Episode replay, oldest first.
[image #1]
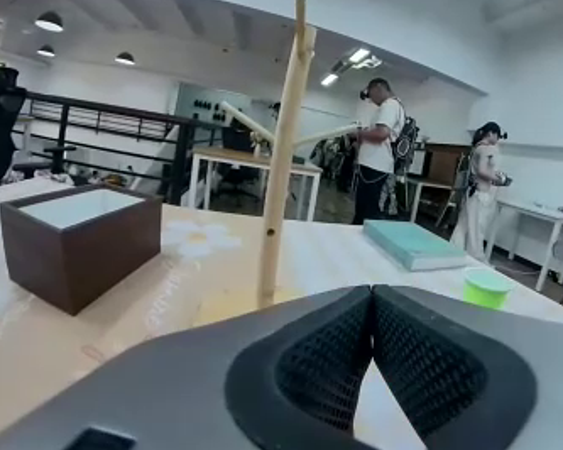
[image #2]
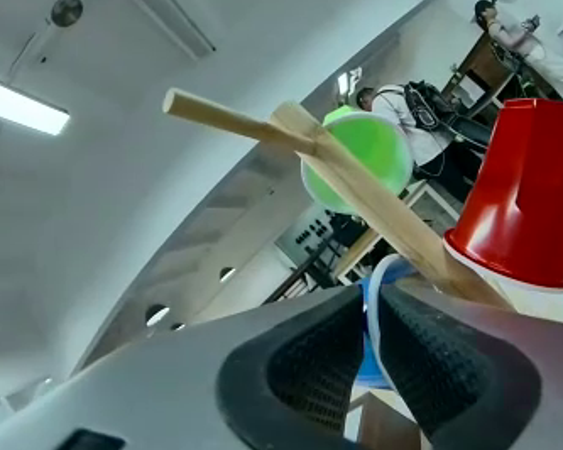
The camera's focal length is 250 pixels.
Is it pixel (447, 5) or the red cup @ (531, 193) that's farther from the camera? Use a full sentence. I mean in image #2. Of pixel (447, 5) and the red cup @ (531, 193), the one sitting further away is pixel (447, 5).
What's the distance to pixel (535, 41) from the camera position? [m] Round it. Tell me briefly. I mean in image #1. The scene depth at pixel (535, 41) is 1.6 meters.
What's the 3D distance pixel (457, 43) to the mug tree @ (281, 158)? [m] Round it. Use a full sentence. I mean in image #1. The Euclidean distance from pixel (457, 43) to the mug tree @ (281, 158) measures 3.5 meters.
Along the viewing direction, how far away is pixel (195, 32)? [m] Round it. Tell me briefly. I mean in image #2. The distance from the camera to pixel (195, 32) is 2.3 meters.
